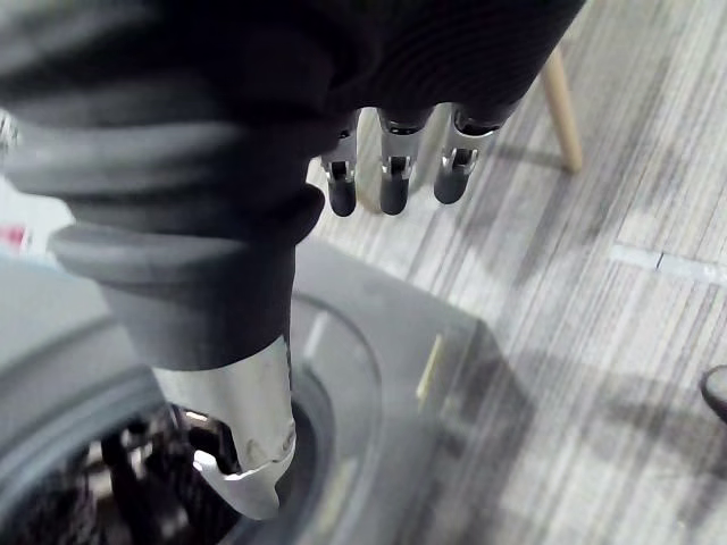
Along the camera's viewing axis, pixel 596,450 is 477 mm out.
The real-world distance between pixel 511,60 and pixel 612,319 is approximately 571 mm.
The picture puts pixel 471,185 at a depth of 687 mm.
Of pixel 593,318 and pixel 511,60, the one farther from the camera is pixel 593,318.
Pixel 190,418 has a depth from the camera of 61 mm.
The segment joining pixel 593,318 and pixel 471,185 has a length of 327 mm.
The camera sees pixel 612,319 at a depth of 504 mm.
